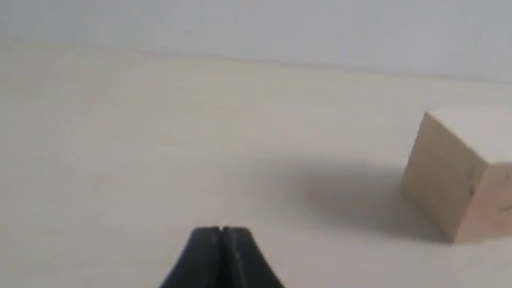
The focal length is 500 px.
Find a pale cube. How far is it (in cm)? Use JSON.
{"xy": [478, 173], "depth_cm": 38.1}
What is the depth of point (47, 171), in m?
0.45
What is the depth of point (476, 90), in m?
0.68
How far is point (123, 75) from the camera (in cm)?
61.8
